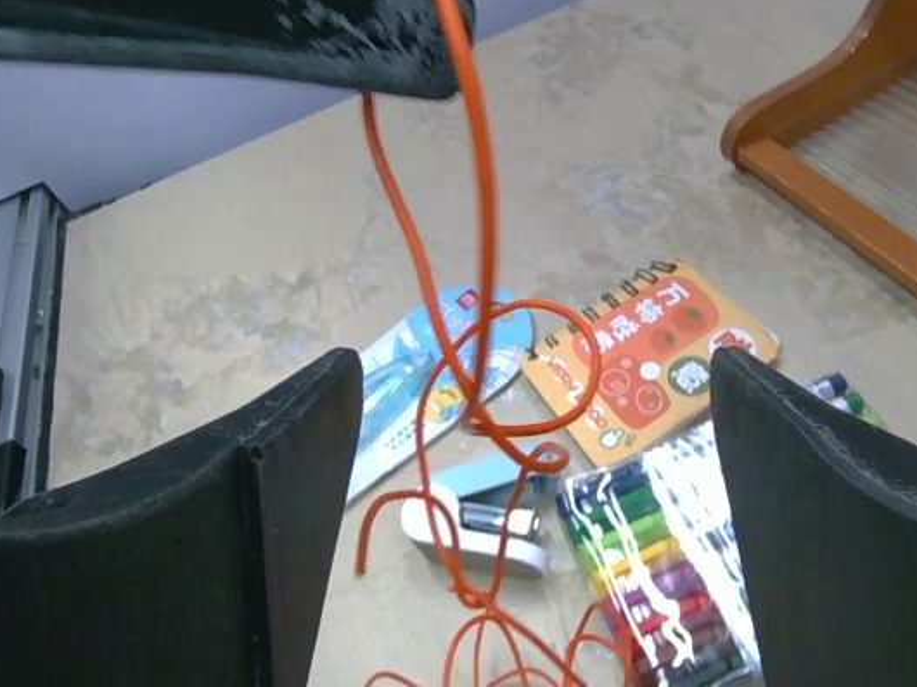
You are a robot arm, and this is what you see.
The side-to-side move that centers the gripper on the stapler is 3.0 centimetres left.
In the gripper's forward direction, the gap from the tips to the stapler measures 5.4 centimetres.
